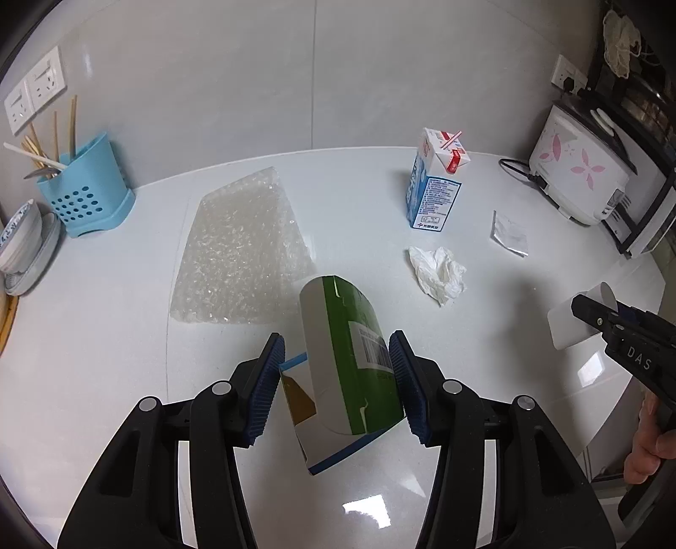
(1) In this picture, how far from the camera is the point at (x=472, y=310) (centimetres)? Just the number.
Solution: 24.5
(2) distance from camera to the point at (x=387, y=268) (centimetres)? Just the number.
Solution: 26.8
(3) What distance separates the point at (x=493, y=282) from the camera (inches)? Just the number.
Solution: 10.5
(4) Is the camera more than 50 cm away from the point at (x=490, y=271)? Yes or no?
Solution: No.
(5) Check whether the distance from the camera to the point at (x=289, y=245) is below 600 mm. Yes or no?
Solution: Yes.
